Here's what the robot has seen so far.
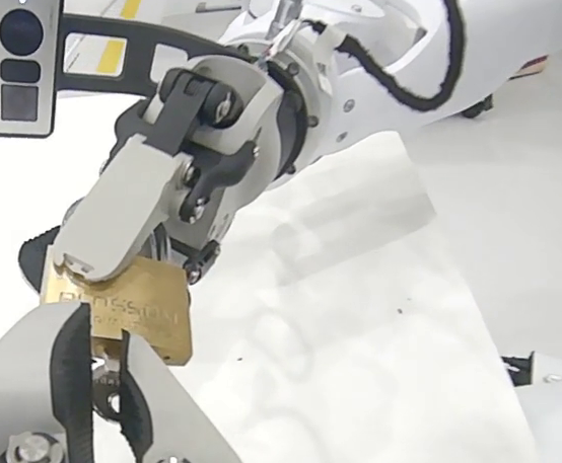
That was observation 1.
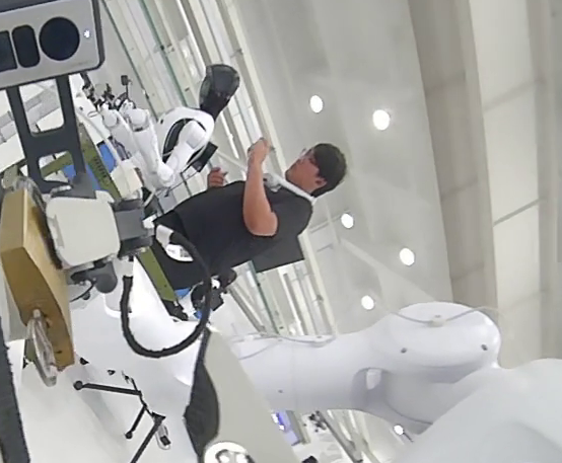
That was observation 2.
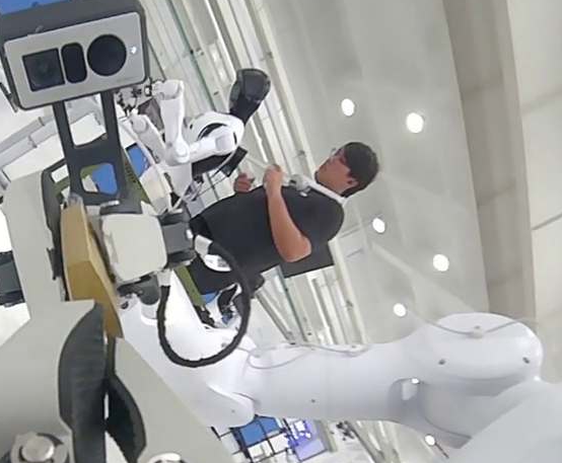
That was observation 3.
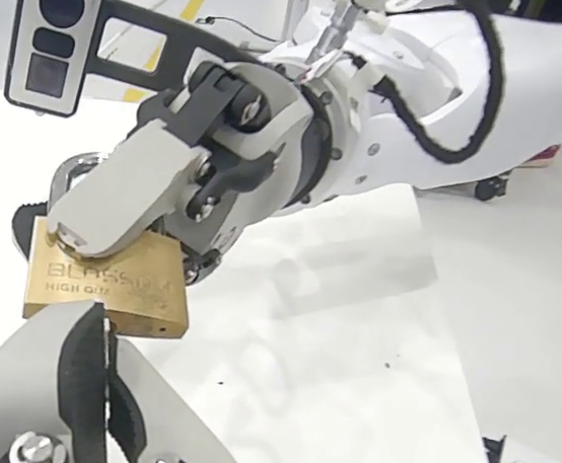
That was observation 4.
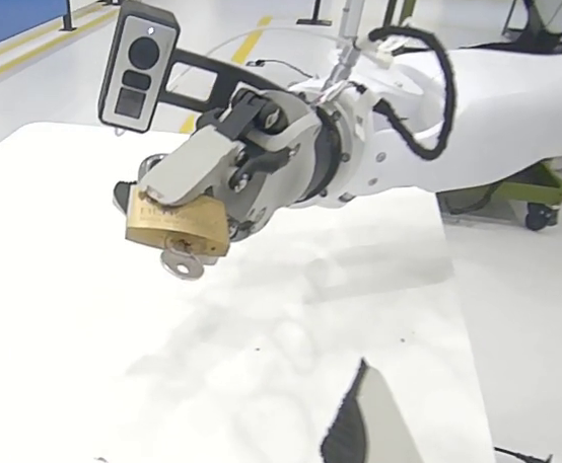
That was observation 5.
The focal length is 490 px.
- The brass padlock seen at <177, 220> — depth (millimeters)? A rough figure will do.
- 211 millimeters
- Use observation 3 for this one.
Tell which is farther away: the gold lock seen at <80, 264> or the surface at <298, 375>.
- the surface at <298, 375>
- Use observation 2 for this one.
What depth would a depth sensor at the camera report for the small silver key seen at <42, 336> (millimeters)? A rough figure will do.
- 126 millimeters
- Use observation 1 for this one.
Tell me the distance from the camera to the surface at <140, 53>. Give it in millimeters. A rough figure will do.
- 251 millimeters
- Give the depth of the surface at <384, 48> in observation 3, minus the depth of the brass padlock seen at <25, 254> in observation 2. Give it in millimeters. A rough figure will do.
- 4944 millimeters
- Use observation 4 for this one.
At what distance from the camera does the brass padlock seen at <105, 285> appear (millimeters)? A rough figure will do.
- 123 millimeters
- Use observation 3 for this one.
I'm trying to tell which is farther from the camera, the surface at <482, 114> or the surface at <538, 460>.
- the surface at <482, 114>
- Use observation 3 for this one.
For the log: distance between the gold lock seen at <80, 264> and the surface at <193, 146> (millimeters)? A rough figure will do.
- 2537 millimeters
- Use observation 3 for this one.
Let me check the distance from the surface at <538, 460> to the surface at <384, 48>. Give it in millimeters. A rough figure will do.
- 5031 millimeters
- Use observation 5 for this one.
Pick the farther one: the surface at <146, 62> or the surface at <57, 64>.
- the surface at <57, 64>
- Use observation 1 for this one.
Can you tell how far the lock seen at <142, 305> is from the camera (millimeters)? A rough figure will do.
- 134 millimeters
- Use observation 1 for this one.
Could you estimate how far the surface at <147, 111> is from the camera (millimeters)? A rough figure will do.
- 183 millimeters
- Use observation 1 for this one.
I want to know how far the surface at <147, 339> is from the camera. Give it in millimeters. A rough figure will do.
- 128 millimeters
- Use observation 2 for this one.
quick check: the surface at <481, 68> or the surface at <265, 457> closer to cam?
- the surface at <265, 457>
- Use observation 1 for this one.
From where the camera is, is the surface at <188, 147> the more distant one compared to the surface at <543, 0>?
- no
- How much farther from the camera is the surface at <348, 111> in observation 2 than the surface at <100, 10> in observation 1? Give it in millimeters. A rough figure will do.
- 2266 millimeters
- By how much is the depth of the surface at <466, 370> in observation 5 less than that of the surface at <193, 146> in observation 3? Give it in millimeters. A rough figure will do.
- 2180 millimeters
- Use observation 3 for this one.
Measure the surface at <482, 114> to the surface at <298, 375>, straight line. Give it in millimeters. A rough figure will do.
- 4325 millimeters
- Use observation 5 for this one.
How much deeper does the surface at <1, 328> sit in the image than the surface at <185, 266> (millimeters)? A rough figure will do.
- 136 millimeters
